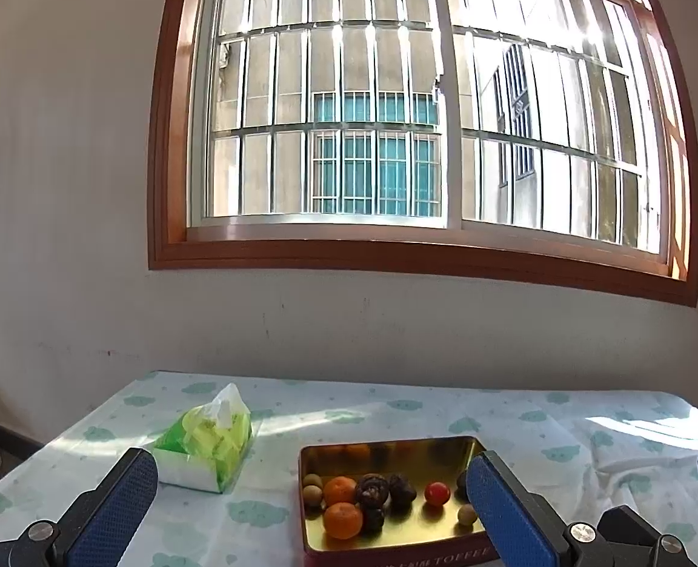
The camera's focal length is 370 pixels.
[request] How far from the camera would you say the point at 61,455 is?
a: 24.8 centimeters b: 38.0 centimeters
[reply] b
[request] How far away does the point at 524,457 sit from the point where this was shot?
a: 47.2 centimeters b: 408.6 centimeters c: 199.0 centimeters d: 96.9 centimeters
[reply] a
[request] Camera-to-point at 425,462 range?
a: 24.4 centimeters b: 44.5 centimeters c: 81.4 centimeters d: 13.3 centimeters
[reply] b
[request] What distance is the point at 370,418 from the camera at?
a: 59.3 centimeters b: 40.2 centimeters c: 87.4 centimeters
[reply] a
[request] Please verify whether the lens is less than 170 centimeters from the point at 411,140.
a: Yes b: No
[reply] a
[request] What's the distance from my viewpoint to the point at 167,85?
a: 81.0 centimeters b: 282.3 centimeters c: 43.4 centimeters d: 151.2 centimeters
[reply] a
